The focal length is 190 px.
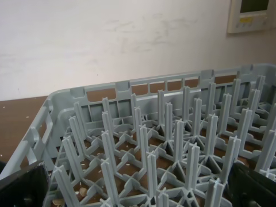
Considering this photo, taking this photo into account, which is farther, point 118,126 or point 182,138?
point 118,126

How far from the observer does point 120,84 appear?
398 mm

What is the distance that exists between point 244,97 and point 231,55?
0.733 ft

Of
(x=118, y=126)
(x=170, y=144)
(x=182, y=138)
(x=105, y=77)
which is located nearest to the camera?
(x=182, y=138)

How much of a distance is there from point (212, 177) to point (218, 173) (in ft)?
0.047

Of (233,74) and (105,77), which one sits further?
(105,77)

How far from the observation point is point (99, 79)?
611 millimetres

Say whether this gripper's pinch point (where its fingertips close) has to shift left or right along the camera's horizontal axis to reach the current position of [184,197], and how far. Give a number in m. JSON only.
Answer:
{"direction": "right", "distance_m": 0.063}

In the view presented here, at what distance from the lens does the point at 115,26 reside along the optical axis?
0.541 meters

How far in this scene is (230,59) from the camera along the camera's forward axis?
0.621m

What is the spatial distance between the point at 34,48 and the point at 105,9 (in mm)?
238

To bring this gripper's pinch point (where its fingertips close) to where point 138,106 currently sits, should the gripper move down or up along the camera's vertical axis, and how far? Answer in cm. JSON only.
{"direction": "up", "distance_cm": 2.9}

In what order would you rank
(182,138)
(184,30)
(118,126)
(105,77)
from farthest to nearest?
1. (105,77)
2. (184,30)
3. (118,126)
4. (182,138)

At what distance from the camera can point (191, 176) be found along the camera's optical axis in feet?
0.797

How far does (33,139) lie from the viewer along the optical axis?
0.275m

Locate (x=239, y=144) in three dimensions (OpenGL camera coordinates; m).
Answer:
(0.126, -0.051, -0.233)

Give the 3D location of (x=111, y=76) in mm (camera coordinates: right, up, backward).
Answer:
(-88, 87, -611)

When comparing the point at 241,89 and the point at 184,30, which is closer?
the point at 241,89

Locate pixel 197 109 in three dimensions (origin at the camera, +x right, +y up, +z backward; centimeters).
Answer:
(10.5, -1.1, -33.1)

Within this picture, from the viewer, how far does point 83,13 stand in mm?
516

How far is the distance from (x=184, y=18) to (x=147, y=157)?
0.473m

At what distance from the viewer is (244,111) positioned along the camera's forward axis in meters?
0.286

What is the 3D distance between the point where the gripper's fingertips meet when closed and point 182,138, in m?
0.199

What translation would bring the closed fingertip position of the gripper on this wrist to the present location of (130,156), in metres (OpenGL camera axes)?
(-0.011, -0.055, -0.220)

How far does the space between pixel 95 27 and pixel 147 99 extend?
0.281 m

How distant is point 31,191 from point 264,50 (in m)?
0.741

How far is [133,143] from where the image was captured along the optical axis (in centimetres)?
35.9
